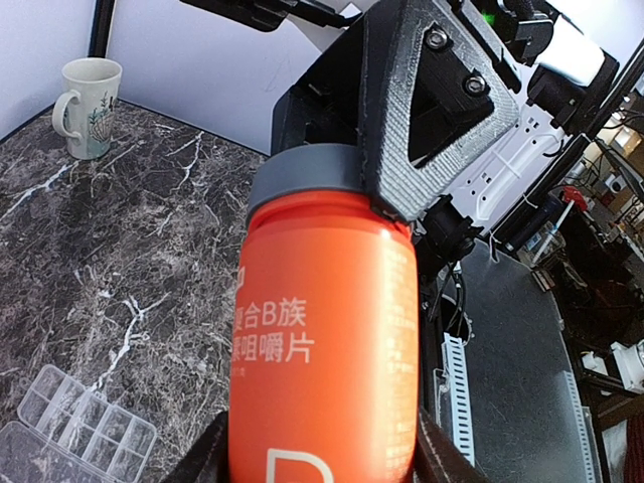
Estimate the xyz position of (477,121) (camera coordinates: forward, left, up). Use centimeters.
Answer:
(10.5, -5.7, 4.2)

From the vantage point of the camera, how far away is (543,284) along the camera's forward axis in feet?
2.509

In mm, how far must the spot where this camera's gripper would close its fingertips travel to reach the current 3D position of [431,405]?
389

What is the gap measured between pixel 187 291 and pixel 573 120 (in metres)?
0.528

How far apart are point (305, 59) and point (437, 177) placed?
1.906 ft

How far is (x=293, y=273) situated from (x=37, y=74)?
683mm

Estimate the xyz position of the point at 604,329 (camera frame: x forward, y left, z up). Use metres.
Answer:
(2.361, -2.723, -0.811)

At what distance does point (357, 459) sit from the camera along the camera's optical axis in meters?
0.060

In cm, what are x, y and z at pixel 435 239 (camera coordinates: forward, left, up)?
(51.7, -19.0, 0.5)

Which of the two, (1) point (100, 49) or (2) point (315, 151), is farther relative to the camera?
(1) point (100, 49)

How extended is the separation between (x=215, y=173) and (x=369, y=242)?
0.513 m

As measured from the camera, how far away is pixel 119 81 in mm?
402

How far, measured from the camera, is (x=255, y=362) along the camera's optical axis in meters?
0.072

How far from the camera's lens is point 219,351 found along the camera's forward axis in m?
0.356

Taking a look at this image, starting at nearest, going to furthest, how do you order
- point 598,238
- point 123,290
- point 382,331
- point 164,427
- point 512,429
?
point 382,331 < point 164,427 < point 123,290 < point 512,429 < point 598,238

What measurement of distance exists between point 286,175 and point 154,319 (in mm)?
324

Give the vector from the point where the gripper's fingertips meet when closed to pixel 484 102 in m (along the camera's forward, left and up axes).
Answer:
(0.012, -0.058, 0.103)

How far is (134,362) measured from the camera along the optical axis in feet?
1.002

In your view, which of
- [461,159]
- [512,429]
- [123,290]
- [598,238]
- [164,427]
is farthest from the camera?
[598,238]

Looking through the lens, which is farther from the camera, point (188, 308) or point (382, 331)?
point (188, 308)

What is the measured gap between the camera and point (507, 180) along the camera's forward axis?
424 mm

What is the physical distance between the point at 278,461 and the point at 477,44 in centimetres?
13.6

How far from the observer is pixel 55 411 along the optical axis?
23.4cm

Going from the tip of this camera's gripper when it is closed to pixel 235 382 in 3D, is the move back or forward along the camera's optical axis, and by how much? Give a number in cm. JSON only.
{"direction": "back", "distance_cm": 1.7}

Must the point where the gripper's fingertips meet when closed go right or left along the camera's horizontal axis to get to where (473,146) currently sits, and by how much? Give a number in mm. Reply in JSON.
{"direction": "right", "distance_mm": 51}

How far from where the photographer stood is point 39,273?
0.311 metres

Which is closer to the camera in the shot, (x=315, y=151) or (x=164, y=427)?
(x=315, y=151)
